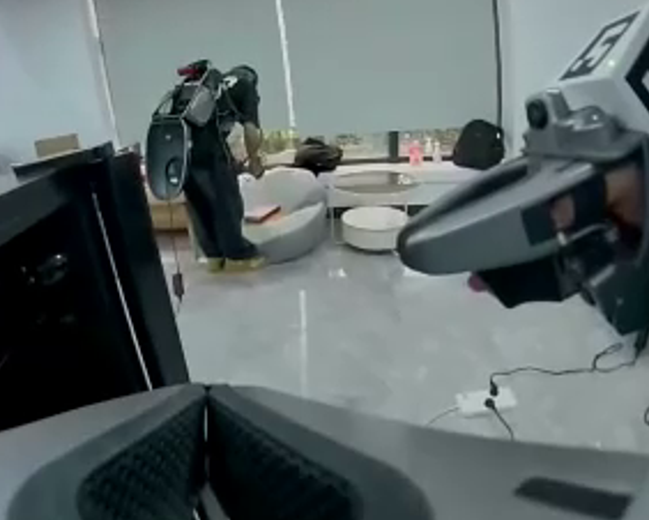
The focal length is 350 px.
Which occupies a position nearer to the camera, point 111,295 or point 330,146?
point 111,295

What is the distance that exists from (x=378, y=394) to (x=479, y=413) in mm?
386

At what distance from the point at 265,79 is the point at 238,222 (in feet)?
4.876

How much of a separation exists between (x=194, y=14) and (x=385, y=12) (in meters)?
1.604

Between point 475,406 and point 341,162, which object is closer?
point 475,406

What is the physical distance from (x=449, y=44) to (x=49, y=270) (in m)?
3.240

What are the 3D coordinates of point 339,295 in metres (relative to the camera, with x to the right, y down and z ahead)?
(0.086, 0.200, 2.033)

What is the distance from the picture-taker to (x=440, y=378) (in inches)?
58.63

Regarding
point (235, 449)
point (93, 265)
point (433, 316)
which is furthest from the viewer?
point (433, 316)

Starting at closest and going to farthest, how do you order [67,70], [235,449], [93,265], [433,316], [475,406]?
[235,449]
[93,265]
[475,406]
[433,316]
[67,70]

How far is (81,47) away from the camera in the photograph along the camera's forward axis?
2.270 m

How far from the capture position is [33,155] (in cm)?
260.7

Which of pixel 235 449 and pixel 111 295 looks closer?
pixel 235 449

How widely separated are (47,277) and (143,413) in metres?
0.307

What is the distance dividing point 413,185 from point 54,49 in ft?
11.457

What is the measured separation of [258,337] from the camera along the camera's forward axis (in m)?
1.683

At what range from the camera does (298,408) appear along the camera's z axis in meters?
0.100

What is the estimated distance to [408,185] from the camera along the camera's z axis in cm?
281.1

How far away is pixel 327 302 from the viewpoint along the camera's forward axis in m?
1.966

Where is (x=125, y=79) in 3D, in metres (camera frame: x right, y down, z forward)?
(-1.749, -1.704, 2.575)

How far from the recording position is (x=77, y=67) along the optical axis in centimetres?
234.5

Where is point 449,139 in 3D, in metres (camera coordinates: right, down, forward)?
(1.143, -1.022, 3.089)

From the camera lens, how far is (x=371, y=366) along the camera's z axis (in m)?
1.543
